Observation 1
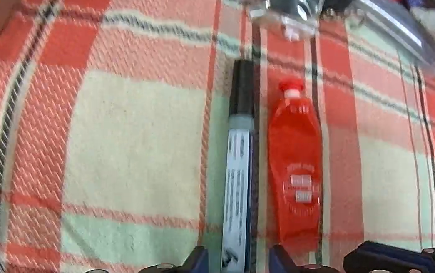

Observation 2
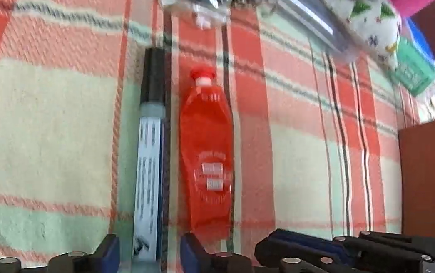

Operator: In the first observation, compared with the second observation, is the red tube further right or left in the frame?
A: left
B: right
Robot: B: right
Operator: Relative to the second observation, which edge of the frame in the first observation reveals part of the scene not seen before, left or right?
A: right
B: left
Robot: B: left
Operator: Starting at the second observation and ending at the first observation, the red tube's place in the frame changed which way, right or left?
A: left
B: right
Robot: B: right
